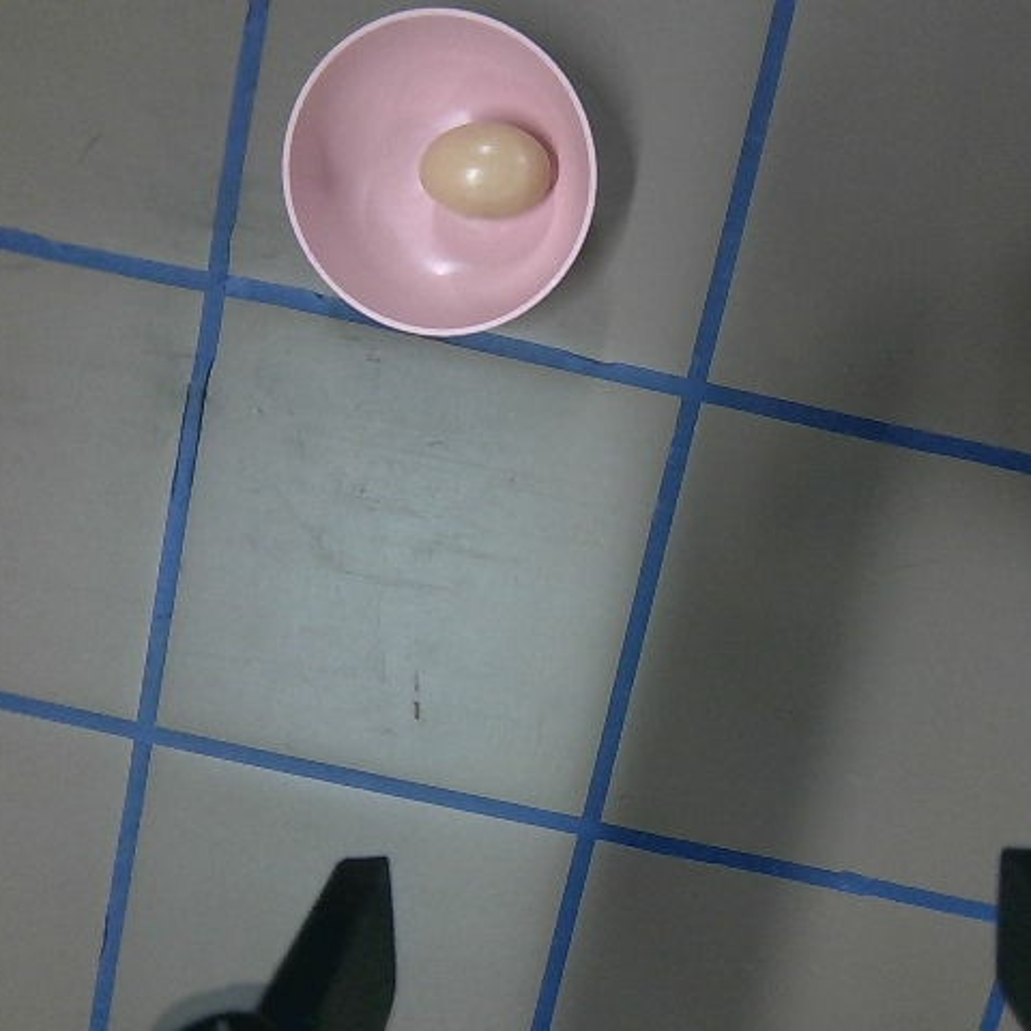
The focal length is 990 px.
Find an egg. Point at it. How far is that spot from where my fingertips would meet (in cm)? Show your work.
Where the fingertips would meet: pixel (686, 875), depth ≈ 16.0 cm
Egg: pixel (486, 170), depth ≈ 44.6 cm
Forward = object depth − fingertip depth = 44.6 − 16.0 = 28.6 cm
Right of the fingertips ≈ -6.9 cm
Down from the fingertips ≈ -21.2 cm
Distance = √(forward² + right² + down²) = √(28.6² + (-6.9)² + (-21.2)²) = 36.3 cm
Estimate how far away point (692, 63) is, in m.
0.473
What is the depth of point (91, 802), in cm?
53.4
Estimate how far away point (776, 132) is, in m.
0.477
